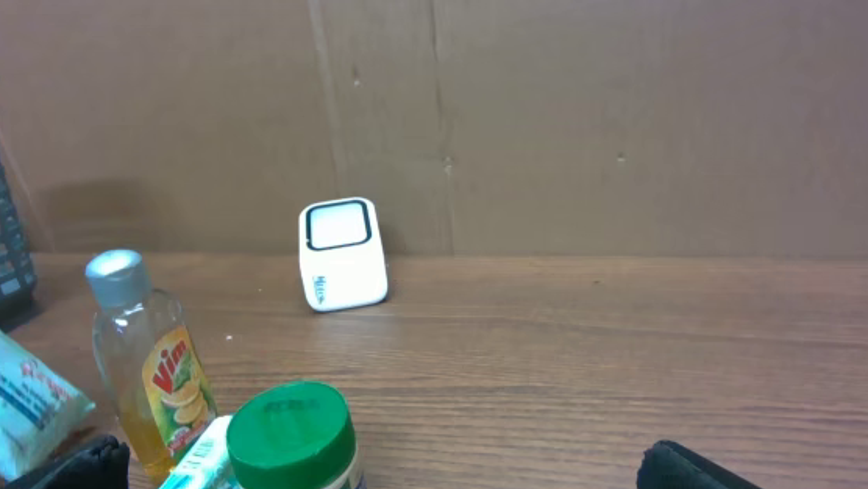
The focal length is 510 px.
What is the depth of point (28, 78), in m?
0.755
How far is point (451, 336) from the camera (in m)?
0.482
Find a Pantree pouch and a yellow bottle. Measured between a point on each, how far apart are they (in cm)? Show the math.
Pantree pouch: pixel (0, 403), depth ≈ 33.4 cm
Yellow bottle: pixel (142, 344), depth ≈ 30.3 cm
Gap across the image ≈ 12.0 cm
Depth gap = 33.4 - 30.3 = 3.1 cm
Straight-line distance = sqrt(gap across the image^2 + depth gap^2) = sqrt(12.0^2 + 3.1^2) = 12.4 cm
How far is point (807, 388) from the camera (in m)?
0.360
